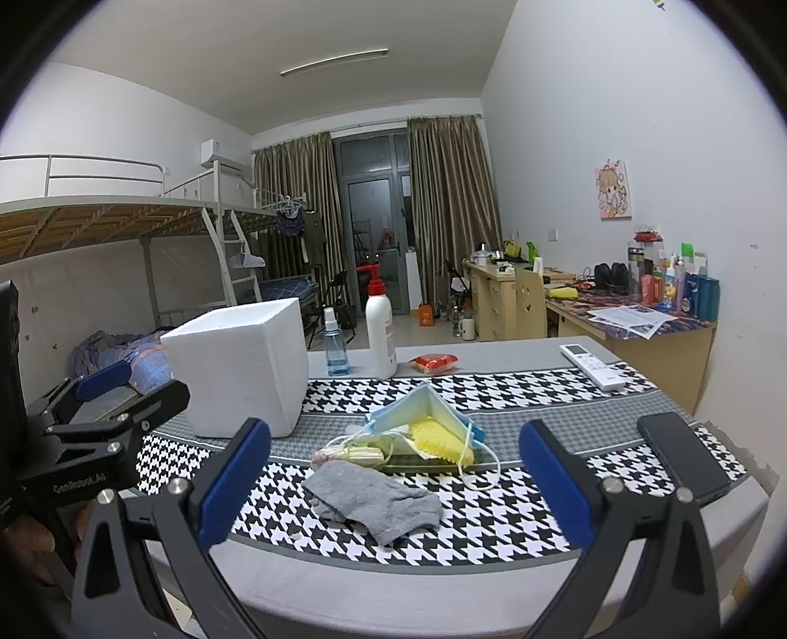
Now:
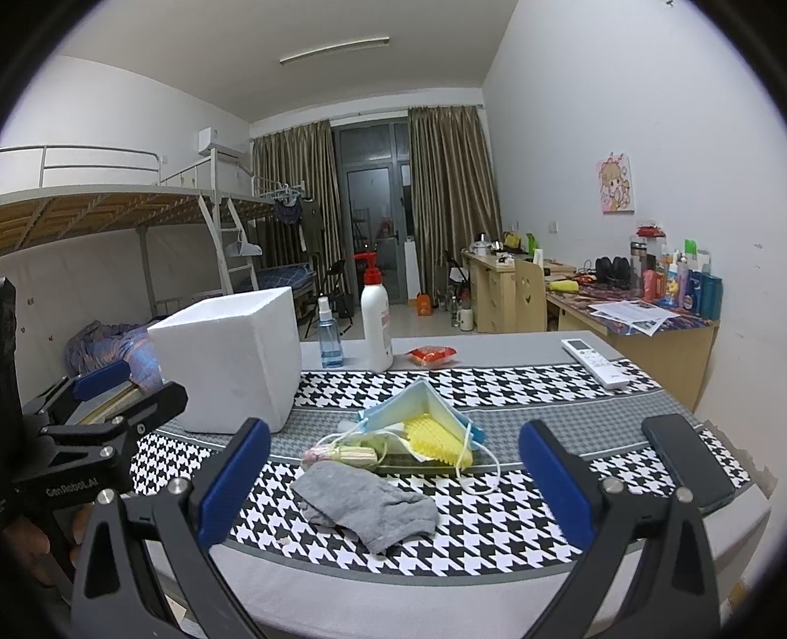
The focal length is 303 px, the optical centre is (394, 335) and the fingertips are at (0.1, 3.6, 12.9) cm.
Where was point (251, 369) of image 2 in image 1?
[262, 376]
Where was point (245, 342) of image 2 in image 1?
[256, 350]
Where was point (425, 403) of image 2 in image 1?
[429, 406]
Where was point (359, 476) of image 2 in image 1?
[367, 474]
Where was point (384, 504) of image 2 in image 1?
[391, 499]
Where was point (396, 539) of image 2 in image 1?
[402, 531]
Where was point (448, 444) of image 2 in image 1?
[451, 443]
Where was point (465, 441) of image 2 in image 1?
[467, 440]
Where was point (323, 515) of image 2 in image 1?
[334, 510]
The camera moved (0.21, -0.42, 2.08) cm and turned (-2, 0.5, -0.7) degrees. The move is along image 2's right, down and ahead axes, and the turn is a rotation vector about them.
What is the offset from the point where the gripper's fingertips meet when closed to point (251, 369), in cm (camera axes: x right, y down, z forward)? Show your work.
Match in image 1: (262, 376)
Lens distortion: small
Corrected for the turn = (262, 376) rotated by (2, -0.5, 0.7) degrees = (259, 364)
Parallax in x = 259 - 251 = 8 px, too small to triangulate
Depth by eye ~ 32.3 cm
Right of the camera ~ -16.6 cm
Down from the camera ~ 4.0 cm
From the fingertips = (right, down, depth) - fingertips = (-16.6, 4.0, 32.3) - (0.1, 3.6, 12.9) = (-16.7, 0.4, 19.4) cm
Between the fingers? no
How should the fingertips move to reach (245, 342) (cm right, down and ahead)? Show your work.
Match in image 1: (256, 350)
Lens distortion: small
Corrected for the turn = (256, 350) rotated by (2, -0.5, 0.7) degrees = (253, 338)
Parallax in x = 253 - 245 = 8 px, too small to triangulate
Depth by eye ~ 31.2 cm
Right of the camera ~ -16.8 cm
Down from the camera ~ 0.8 cm
From the fingertips = (right, down, depth) - fingertips = (-16.8, 0.8, 31.2) - (0.1, 3.6, 12.9) = (-16.9, -2.8, 18.3) cm
Between the fingers? no
